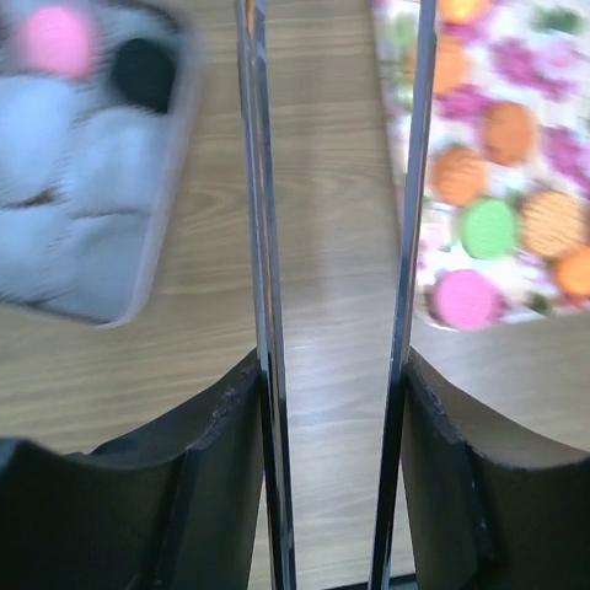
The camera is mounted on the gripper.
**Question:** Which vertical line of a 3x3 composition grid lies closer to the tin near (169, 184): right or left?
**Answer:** left

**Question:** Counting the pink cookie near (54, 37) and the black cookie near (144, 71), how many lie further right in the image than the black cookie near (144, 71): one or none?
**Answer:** none

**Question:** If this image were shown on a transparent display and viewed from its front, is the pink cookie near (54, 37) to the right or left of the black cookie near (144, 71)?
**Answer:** left

